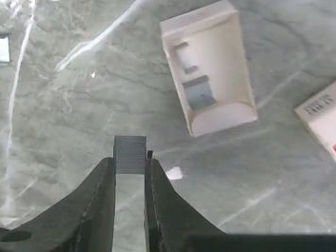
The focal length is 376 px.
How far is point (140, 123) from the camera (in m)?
0.182
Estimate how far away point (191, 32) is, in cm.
14.8
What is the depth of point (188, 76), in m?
0.163
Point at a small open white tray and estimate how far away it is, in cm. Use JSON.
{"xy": [207, 68], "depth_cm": 16.1}
